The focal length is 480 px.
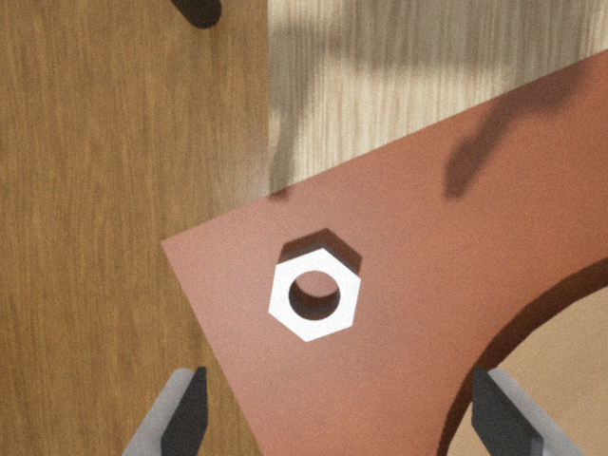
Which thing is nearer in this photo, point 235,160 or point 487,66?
point 487,66

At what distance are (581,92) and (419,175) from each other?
0.276ft

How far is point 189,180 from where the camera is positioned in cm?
117.2

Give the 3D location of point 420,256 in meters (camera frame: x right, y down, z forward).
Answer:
(0.058, 0.014, 0.235)

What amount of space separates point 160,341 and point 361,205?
1.126 meters

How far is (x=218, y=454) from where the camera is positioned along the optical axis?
1287mm

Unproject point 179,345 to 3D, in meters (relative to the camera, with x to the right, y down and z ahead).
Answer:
(-0.326, 0.306, 1.238)

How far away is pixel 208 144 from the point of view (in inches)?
45.60

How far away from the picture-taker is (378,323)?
241 mm

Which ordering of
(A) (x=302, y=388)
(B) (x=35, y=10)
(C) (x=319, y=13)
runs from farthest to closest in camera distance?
(B) (x=35, y=10), (A) (x=302, y=388), (C) (x=319, y=13)

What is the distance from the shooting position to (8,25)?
1.114 meters

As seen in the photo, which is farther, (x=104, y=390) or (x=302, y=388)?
(x=104, y=390)

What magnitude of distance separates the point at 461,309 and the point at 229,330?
0.118m

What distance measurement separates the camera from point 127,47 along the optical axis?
1.122 metres

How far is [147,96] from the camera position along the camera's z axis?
1.140 m

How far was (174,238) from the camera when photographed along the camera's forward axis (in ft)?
0.766

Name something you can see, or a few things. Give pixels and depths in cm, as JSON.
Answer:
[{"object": "nut", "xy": [319, 315], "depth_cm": 22.5}]

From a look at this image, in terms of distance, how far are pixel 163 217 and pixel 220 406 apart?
524 millimetres
